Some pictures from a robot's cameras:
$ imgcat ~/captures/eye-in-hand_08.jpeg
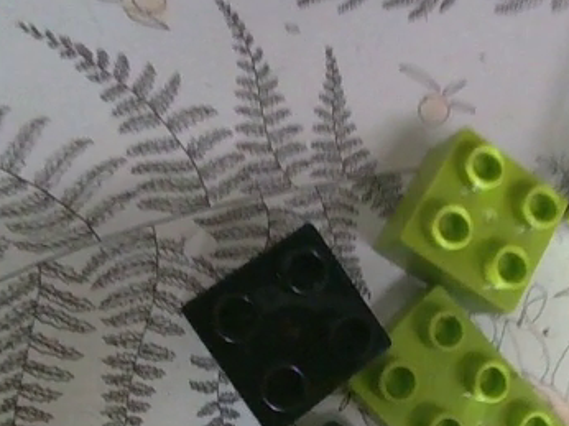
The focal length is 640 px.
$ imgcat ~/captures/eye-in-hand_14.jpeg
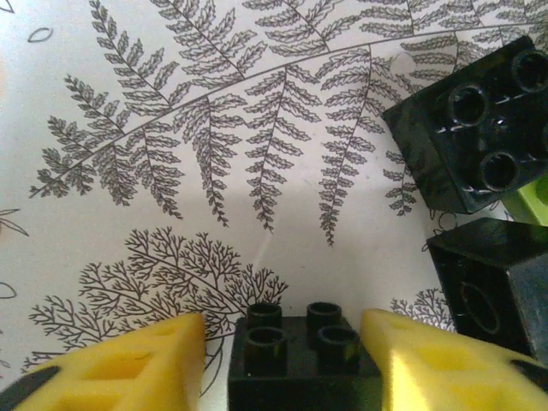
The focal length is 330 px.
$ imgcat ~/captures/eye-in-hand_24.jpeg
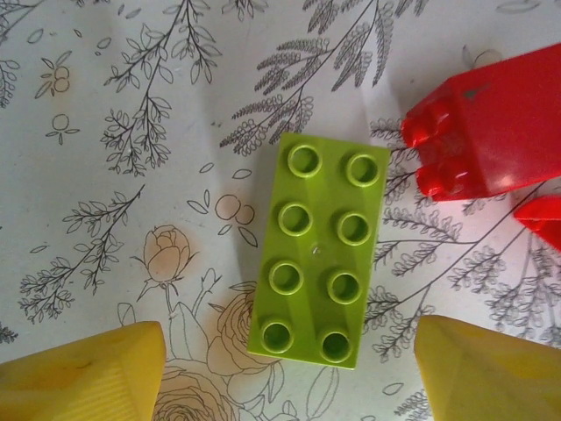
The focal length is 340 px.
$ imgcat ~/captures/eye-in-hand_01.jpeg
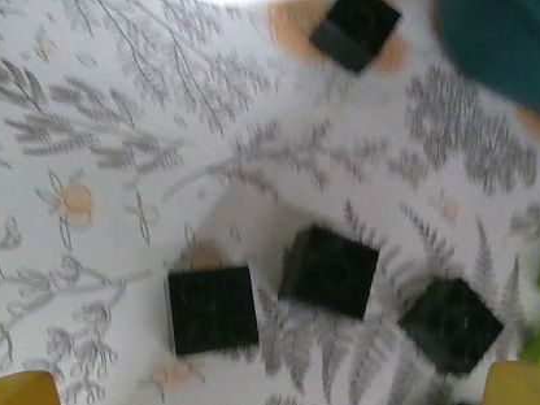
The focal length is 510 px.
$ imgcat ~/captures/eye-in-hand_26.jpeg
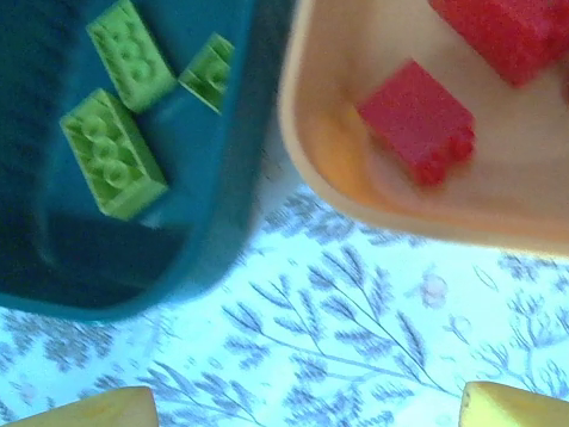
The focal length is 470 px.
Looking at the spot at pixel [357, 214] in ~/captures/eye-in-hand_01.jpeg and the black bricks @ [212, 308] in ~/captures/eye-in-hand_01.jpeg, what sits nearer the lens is the black bricks @ [212, 308] in ~/captures/eye-in-hand_01.jpeg.
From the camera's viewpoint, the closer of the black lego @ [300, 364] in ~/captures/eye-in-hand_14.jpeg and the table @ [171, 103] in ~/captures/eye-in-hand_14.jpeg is the black lego.
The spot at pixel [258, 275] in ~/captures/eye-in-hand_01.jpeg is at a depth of 21.6 cm.
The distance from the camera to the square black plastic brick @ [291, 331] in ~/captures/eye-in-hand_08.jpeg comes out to 12.7 cm.
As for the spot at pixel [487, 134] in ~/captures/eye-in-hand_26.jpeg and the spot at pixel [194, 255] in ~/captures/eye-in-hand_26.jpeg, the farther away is the spot at pixel [487, 134] in ~/captures/eye-in-hand_26.jpeg.
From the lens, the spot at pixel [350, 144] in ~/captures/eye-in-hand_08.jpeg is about 15.7 cm away.
